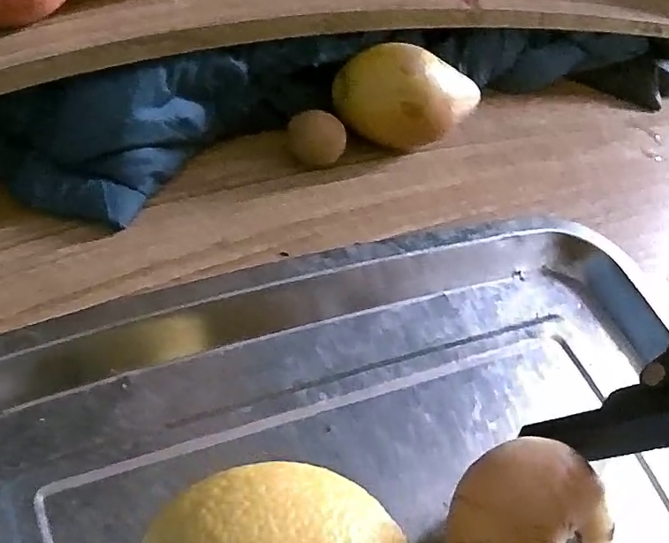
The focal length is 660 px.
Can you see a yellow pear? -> Yes
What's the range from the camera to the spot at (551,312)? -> 0.258 m
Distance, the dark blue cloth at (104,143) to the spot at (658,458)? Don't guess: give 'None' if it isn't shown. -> 0.247 m
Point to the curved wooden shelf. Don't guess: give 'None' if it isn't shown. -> (175,26)
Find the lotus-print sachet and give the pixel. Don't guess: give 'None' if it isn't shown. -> None
